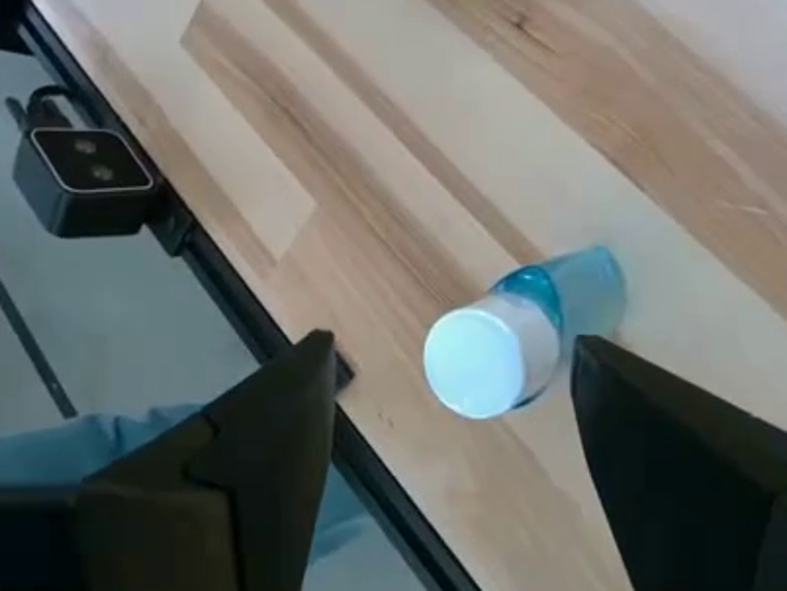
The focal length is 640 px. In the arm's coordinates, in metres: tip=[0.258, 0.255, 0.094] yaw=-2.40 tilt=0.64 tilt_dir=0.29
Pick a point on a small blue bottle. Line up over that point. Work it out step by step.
Small blue bottle: pixel (500, 343)
Where the gripper would land: (500, 337)
Offset right in the picture ~ 0.000 m
Offset up in the picture ~ -0.001 m
Picture right, in the arm's axes = (cos(yaw), sin(yaw)) = (cos(-2.40), sin(-2.40)) = (-0.737, -0.675)
Picture up, in the arm's axes = (-sin(yaw), cos(yaw)) = (0.675, -0.737)
Move = offset right * picture right + offset up * picture up = 0.000 * (-0.737, -0.675) + (-0.001) * (0.675, -0.737) = (-0.001, 0.001) m
Goal = tip + move = (0.258, 0.255) + (-0.001, 0.001) = (0.257, 0.256) m
Distance to move = sqrt((-0.001)**2 + 0.001**2) = 0.001 m
Lined up before moving (within 0.02 m)? 0.001 < 0.02, so yes
